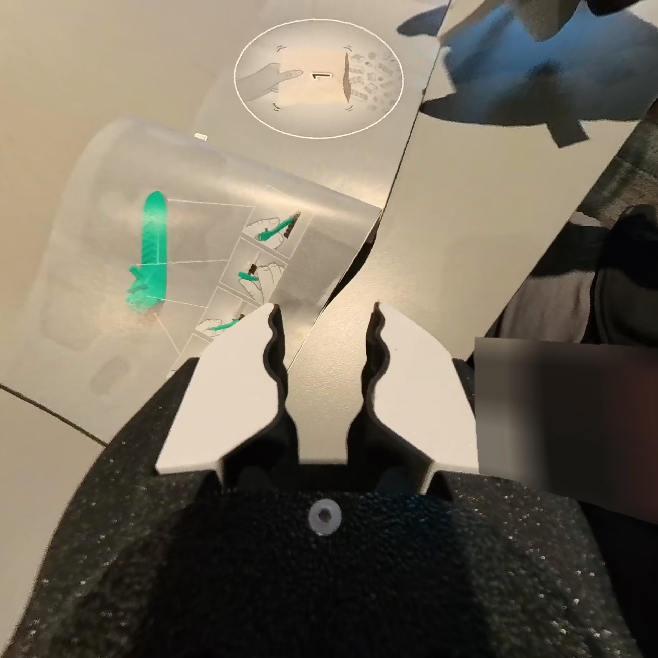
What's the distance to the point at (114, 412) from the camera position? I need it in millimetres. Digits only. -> 136
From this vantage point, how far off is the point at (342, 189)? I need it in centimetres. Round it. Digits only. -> 16
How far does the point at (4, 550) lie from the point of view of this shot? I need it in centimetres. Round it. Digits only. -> 12
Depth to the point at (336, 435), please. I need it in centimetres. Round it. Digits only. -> 13
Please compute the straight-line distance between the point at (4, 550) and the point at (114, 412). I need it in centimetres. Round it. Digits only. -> 7
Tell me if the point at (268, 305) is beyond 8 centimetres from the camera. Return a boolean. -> true
